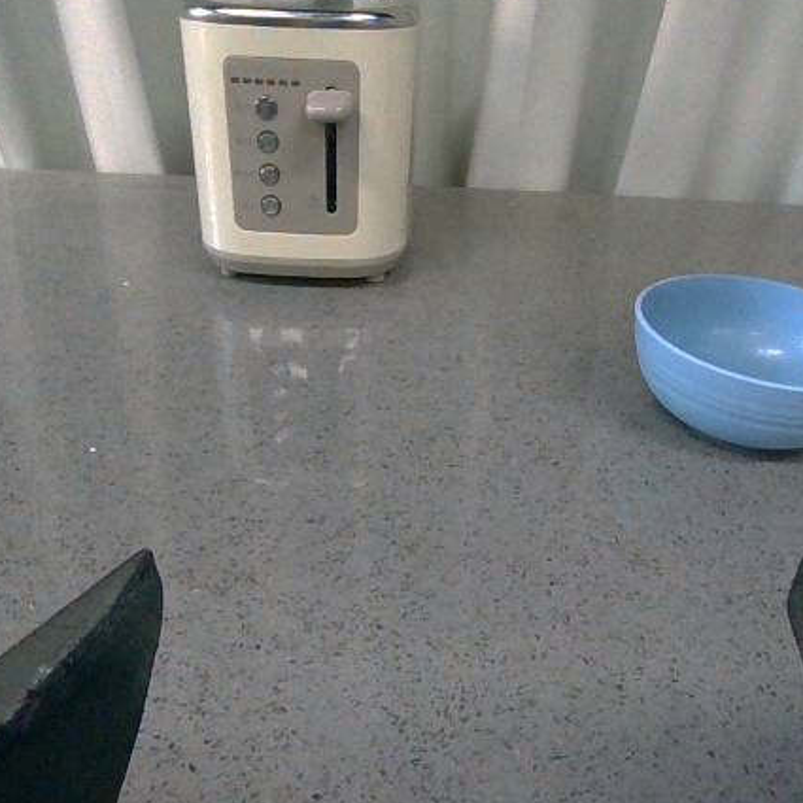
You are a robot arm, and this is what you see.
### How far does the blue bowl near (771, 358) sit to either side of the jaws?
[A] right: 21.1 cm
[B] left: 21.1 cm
A

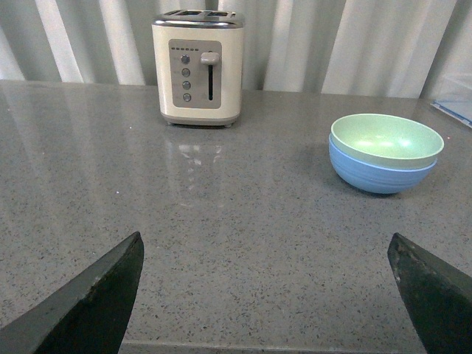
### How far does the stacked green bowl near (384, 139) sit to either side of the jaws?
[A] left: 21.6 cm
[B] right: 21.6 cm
B

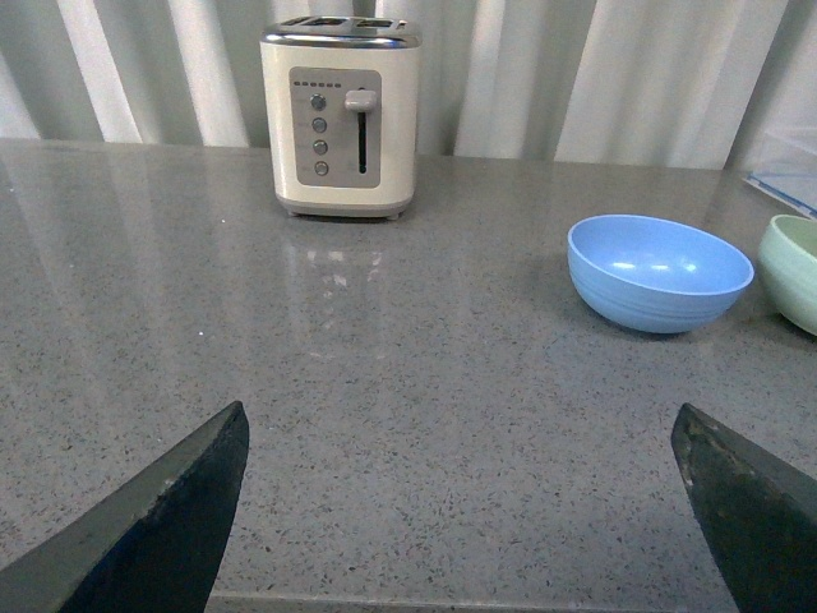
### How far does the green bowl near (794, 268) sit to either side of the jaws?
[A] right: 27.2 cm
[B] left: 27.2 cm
A

